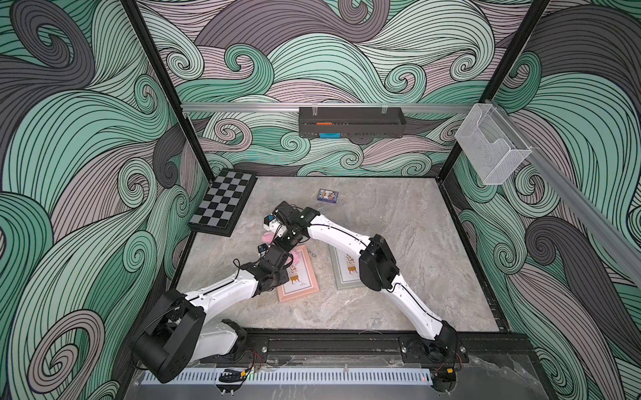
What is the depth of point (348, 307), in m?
0.84
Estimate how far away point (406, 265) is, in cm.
93.6
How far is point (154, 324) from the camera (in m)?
0.43
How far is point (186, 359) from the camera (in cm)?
44.0
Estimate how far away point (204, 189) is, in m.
1.23
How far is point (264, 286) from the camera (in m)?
0.64
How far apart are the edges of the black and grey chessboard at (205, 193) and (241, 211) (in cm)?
20.5
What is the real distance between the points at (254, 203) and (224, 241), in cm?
22.1
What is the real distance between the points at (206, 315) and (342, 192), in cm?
84.2
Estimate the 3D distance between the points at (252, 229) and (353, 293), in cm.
49.0
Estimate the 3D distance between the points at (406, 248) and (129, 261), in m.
0.96
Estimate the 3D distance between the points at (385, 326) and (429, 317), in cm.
19.9
